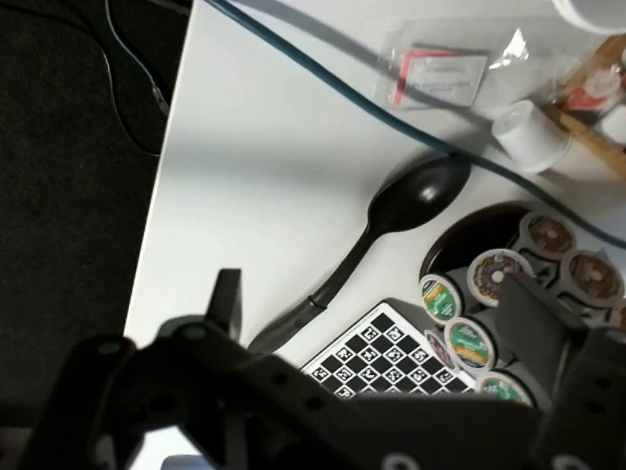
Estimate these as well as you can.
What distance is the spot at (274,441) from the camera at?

8.4 centimetres.

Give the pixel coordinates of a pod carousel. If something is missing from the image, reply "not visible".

(472,339)

